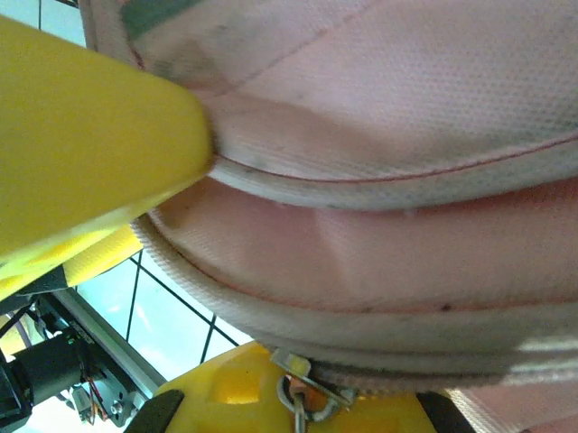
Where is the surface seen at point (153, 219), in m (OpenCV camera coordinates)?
(-0.031, 0.000, 0.083)

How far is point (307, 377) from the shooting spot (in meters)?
0.065

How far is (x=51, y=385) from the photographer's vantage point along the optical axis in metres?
0.384

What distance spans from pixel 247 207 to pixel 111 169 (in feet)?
0.092

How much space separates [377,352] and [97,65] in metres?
0.071

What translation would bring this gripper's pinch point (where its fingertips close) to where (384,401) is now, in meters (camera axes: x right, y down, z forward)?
(0.014, -0.004, -0.034)

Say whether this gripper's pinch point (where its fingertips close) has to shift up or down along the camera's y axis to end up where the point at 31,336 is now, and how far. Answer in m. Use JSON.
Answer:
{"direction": "down", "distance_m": 0.118}

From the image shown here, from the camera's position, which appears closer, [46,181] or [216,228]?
[46,181]

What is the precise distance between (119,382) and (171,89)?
407 millimetres

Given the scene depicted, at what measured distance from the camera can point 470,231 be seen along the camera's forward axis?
0.062 metres

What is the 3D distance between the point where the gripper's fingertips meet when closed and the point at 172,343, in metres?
0.278

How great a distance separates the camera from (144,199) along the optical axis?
0.214 feet

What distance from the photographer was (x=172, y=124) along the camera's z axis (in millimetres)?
71

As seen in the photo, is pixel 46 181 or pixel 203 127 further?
pixel 203 127

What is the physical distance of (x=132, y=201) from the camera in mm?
64

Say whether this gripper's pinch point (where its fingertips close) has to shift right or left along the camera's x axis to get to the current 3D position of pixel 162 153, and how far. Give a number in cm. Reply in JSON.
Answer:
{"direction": "left", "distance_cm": 2.7}

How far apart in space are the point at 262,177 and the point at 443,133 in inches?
1.39

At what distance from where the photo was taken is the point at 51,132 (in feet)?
0.185

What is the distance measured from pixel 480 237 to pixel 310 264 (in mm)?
31

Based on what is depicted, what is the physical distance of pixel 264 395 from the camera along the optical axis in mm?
64

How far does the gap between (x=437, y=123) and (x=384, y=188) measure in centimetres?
1.5

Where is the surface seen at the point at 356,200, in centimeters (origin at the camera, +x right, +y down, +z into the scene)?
(1.3, -0.4, 6.7)

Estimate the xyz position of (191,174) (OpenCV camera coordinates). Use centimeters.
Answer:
(-2.0, -0.9, 7.2)

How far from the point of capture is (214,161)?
77 mm

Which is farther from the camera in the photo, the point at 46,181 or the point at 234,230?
the point at 234,230
